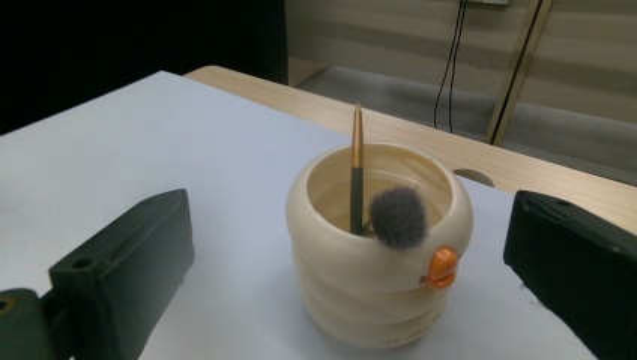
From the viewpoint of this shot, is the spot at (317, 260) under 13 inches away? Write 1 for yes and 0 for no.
1

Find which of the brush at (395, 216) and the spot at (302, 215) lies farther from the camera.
The spot at (302, 215)

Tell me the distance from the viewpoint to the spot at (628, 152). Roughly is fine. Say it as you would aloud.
Fifty inches

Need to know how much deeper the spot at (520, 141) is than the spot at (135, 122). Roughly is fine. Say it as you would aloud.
Forty inches

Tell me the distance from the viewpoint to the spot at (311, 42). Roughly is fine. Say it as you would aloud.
Sixty-five inches

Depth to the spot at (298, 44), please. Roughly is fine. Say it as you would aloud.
Sixty-seven inches

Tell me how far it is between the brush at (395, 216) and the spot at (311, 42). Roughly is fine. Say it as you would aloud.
Sixty-seven inches

